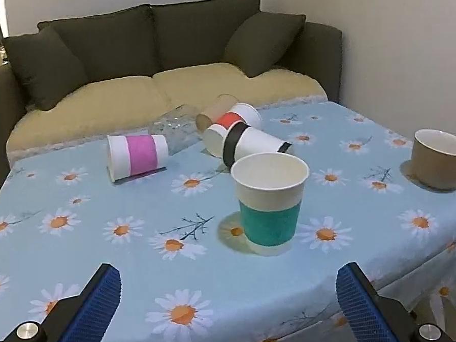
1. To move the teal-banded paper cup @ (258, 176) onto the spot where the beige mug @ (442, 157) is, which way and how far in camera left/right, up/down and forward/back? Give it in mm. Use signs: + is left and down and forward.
[-271, -30, 56]
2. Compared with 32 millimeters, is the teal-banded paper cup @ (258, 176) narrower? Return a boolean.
false
